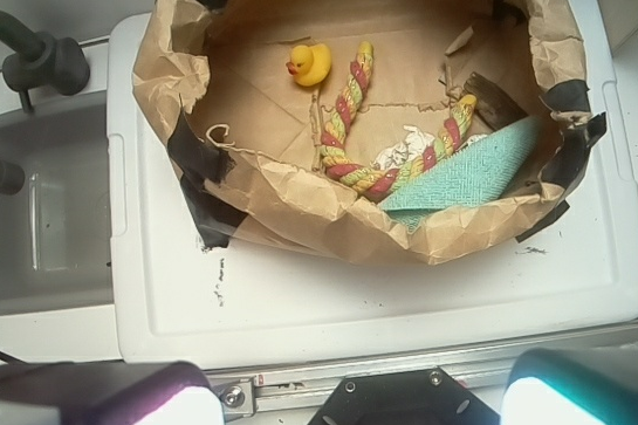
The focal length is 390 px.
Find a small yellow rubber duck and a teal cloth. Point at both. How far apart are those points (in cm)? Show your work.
Small yellow rubber duck: pixel (310, 64), depth ≈ 30.5 cm
Teal cloth: pixel (474, 176), depth ≈ 25.6 cm
Offset across the image ≈ 15.1 cm
Depth offset = 30.5 − 25.6 = 4.9 cm
Total distance = √(offset across the image² + depth offset²) = √(15.1² + 4.9²) = 15.9 cm
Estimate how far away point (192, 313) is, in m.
0.310
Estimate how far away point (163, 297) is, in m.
0.313
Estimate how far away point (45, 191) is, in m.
0.369
